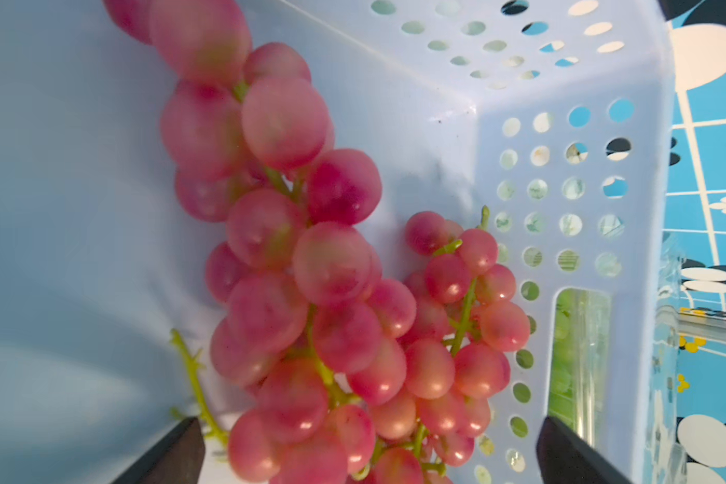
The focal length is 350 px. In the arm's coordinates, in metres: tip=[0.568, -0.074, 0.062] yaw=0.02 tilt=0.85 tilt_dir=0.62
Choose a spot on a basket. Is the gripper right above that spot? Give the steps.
Basket: pixel (566, 123)
Where the gripper would land: (352, 428)
Offset right in the picture ~ 0.118 m
Offset up in the picture ~ 0.099 m
Picture right, in the arm's axes = (cos(yaw), sin(yaw)) = (cos(0.02), sin(0.02)) = (1.000, 0.020)
Picture up, in the arm's axes = (-sin(yaw), cos(yaw)) = (-0.020, 1.000)
Move = offset right * picture right + offset up * picture up = 0.118 * (1.000, 0.020) + 0.099 * (-0.020, 1.000) = (0.116, 0.101) m
Goal = tip + move = (0.568, -0.074) + (0.116, 0.101) = (0.684, 0.027) m
Distance to move = sqrt(0.116**2 + 0.101**2) = 0.154 m
Lined up (within 0.02 m)? 0.154 >= 0.02, so no
